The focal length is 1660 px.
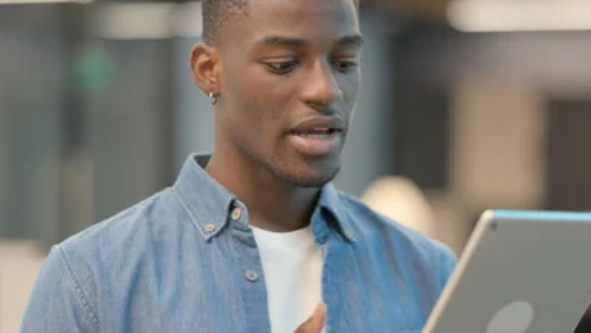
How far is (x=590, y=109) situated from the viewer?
1718 centimetres

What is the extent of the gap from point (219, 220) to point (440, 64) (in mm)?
15850

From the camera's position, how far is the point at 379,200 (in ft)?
24.5

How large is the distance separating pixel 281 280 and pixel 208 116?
37.2ft

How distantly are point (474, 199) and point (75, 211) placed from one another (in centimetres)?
702

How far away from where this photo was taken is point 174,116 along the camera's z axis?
12.6 metres

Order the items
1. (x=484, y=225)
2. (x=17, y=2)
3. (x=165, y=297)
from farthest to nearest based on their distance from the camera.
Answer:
(x=17, y=2) > (x=165, y=297) > (x=484, y=225)

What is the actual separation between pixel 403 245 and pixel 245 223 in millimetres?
225

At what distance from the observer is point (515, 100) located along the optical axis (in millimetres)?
17596

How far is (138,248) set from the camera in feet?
5.94

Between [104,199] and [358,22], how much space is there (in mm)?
10358

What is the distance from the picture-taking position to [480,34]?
17.3m

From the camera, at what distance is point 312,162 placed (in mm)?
1752

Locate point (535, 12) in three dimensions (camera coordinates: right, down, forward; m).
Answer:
(2.14, -1.37, 14.80)

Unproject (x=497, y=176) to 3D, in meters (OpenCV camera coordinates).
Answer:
(2.17, 0.11, 17.81)

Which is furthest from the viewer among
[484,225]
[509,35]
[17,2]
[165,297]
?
[509,35]

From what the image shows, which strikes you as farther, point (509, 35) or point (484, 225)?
point (509, 35)

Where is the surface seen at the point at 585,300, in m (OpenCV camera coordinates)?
(0.30, 0.14, 1.73)

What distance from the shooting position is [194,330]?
1.77 meters

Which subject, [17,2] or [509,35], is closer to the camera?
[17,2]

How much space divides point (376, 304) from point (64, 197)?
994 centimetres

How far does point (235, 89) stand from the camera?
178cm
